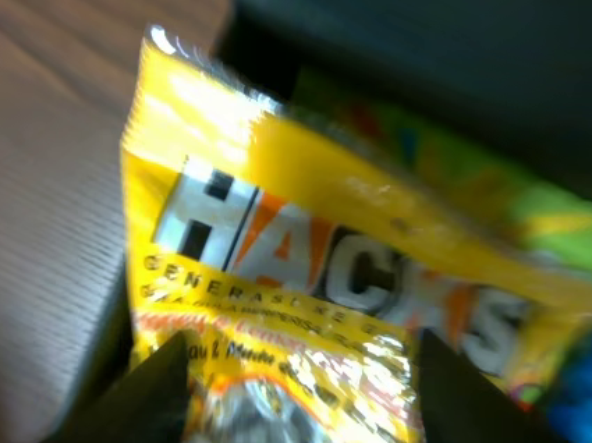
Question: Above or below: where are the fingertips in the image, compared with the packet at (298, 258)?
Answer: below

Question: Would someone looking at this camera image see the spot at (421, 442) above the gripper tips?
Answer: no

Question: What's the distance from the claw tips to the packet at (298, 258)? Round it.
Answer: 0.02m

